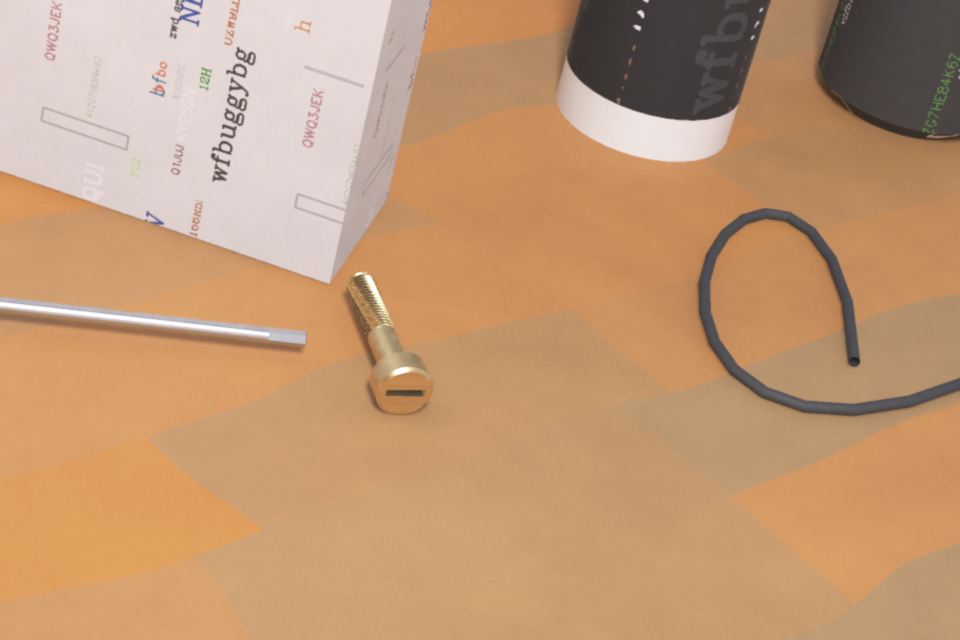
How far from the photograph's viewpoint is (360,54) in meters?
0.642

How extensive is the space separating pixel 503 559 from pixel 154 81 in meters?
0.166

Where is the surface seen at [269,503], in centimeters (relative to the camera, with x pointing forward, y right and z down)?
(59.5, -5.0, 4.4)

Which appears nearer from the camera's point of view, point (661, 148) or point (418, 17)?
point (418, 17)

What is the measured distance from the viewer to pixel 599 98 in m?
0.775

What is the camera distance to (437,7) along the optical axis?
83.5 cm

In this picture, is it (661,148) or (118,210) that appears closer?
(118,210)

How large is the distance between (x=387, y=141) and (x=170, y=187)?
0.062 m

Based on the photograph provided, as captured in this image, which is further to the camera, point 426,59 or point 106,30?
point 426,59

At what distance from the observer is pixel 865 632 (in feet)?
1.981

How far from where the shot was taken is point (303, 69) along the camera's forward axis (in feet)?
2.128

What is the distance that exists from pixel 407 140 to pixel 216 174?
0.099m

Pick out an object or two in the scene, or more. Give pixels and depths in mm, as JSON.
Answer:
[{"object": "bolt", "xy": [394, 366], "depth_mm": 629}]

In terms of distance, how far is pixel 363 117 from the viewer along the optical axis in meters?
0.651

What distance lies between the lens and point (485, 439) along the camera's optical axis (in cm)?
63.6

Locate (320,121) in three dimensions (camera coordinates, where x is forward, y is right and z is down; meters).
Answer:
(0.655, -0.042, -0.052)

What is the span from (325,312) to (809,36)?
0.282m

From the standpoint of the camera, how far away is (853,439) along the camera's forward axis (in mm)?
673
